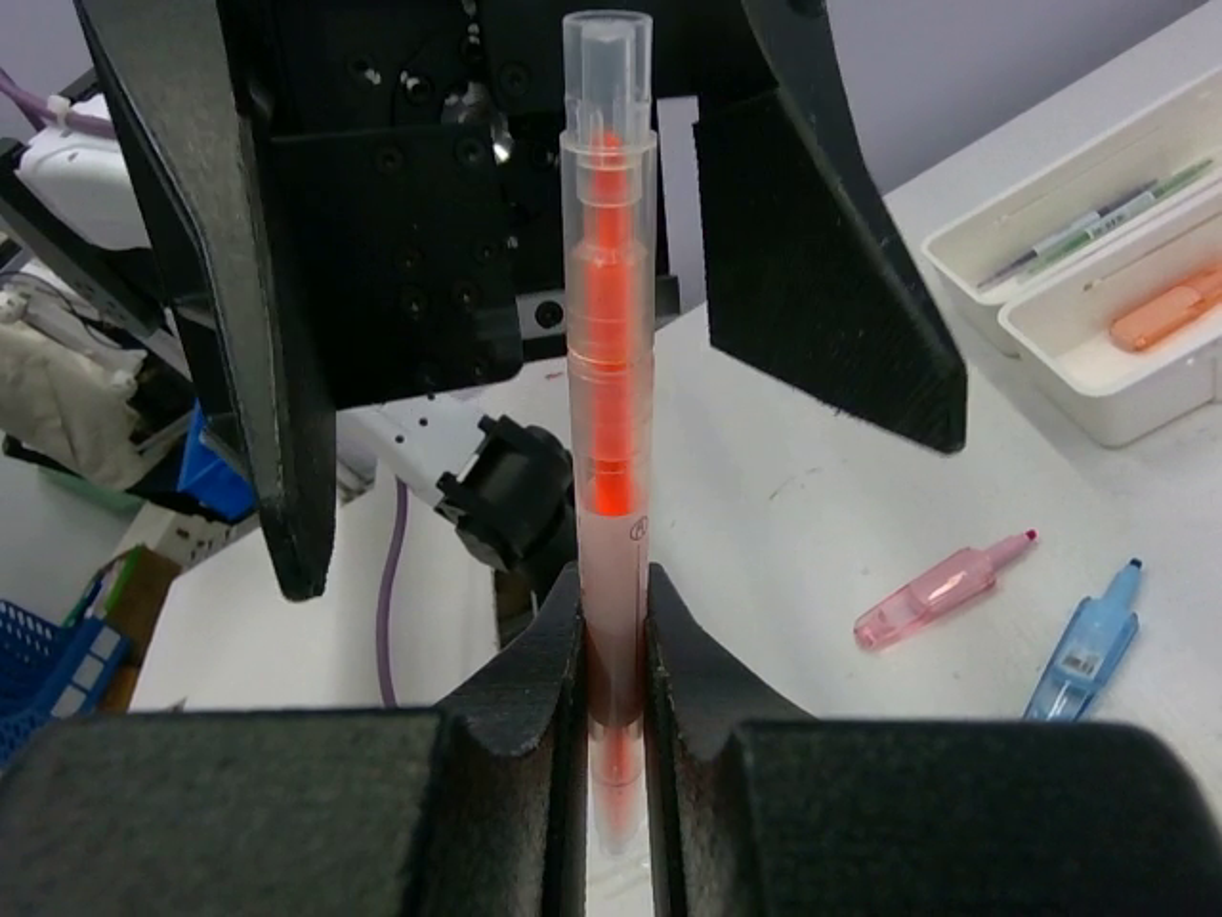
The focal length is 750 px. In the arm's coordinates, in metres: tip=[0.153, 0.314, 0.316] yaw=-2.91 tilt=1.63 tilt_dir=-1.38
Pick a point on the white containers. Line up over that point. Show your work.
White containers: pixel (1098, 407)
Going straight down, the gripper lands at: (619, 560)
Error right in the image: about 0.151 m
Error up in the image: about 0.212 m
Image right, in the arm's axes = (cos(yaw), sin(yaw)) = (cos(-2.91), sin(-2.91)) = (-0.973, -0.230)
Image up, in the arm's axes = (-sin(yaw), cos(yaw)) = (0.230, -0.973)
Move = error right * image right + error up * image up = 0.151 * (-0.973, -0.230) + 0.212 * (0.230, -0.973) = (-0.098, -0.241) m
New position = tip + move = (0.153, 0.314) + (-0.098, -0.241) = (0.055, 0.073) m
Distance to move = sqrt((-0.098)^2 + (-0.241)^2) = 0.260 m
Already lined up (within 0.02 m)? 0.260 >= 0.02, so no
